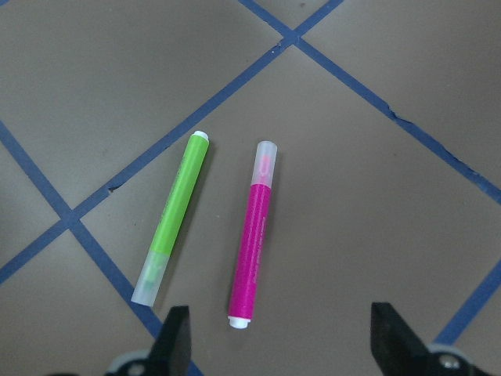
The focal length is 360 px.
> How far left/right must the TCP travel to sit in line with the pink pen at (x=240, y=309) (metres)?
0.019 m to the left
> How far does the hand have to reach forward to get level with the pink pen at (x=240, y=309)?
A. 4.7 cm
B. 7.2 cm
B
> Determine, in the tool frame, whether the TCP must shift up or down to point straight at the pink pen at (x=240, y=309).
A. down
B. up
A
